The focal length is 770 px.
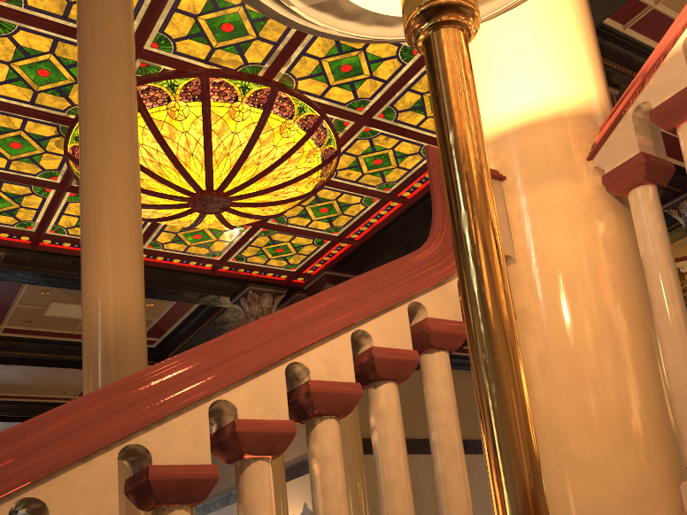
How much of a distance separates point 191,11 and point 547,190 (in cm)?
606

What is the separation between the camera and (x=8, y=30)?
7065 millimetres

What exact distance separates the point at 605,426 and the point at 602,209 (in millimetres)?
451

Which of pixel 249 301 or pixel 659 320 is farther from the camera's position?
pixel 249 301

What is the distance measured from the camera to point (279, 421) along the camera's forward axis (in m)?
1.13

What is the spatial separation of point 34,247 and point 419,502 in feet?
30.1

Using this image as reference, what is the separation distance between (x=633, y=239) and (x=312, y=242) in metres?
9.74

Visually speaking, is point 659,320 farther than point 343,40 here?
Yes

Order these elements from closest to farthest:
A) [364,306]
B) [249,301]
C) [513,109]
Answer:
[364,306] < [513,109] < [249,301]

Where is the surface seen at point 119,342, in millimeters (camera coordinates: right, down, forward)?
(-1230, 471, 4303)

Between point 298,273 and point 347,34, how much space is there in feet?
36.0

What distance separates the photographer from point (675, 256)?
1333cm

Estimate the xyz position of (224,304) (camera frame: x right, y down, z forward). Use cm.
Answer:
(-186, 76, 1223)

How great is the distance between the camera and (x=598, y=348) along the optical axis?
1449 mm

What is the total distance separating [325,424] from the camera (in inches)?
47.5

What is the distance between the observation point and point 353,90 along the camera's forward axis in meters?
8.28

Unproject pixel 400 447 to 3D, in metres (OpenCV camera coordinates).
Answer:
(0.10, 0.32, 1.26)

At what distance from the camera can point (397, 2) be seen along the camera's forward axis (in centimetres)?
100

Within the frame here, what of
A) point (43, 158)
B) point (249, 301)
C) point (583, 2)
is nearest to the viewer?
point (583, 2)

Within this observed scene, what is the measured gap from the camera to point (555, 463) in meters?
1.41

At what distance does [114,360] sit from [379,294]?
321 centimetres

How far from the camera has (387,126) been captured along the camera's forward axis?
29.0 feet

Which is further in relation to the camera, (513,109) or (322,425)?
(513,109)
